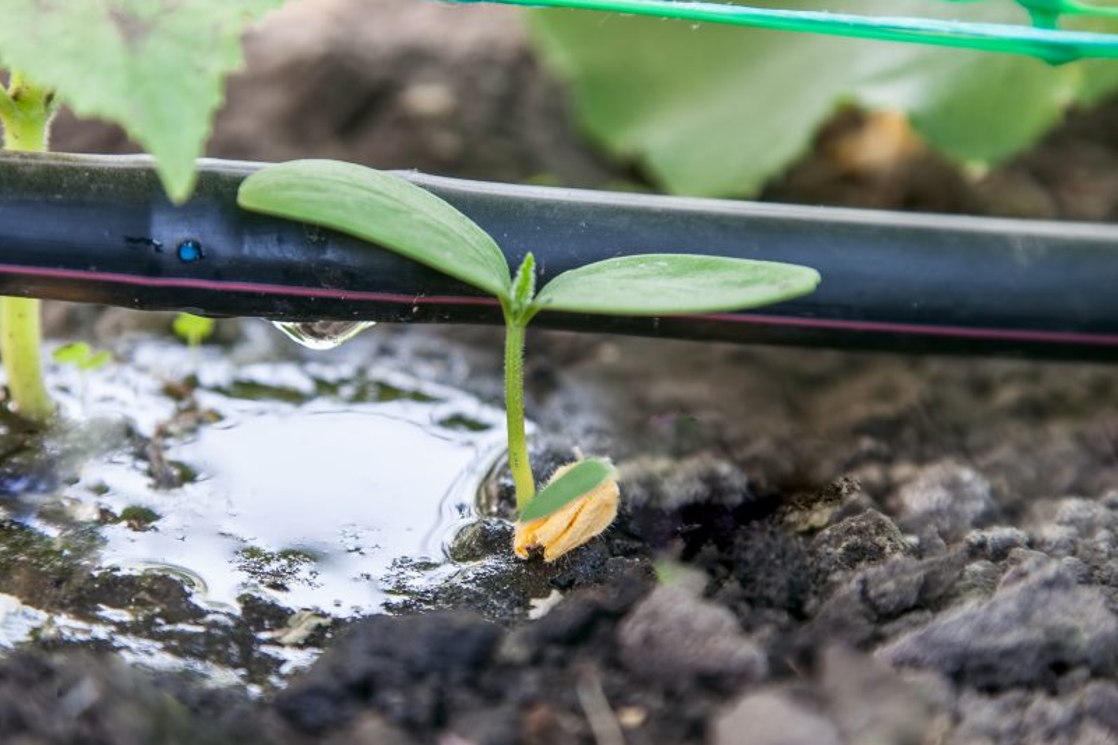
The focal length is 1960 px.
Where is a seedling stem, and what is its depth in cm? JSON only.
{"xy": [23, 309], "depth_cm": 24.9}
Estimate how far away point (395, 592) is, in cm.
22.4
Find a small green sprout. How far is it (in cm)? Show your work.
Location: (518, 302)
Endpoints: (265, 169), (793, 297)
Apparent size = sqrt((793 - 265)**2 + (297 - 169)**2) = 543 px
Actual size ~ 5.9 cm
Depth = focal length * actual size / apparent size = 1960 * 5.9 / 543 = 21.3 cm
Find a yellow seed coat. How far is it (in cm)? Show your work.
Location: (570, 522)
Endpoints: (514, 551), (621, 491)
Apparent size = sqrt((621 - 514)**2 + (551 - 491)**2) = 123 px
Actual size ~ 1.4 cm
Depth = focal length * actual size / apparent size = 1960 * 1.4 / 123 = 22.3 cm
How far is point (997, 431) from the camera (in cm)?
27.5
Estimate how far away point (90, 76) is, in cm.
19.4
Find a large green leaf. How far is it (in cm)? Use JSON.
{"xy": [105, 24], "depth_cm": 19.8}
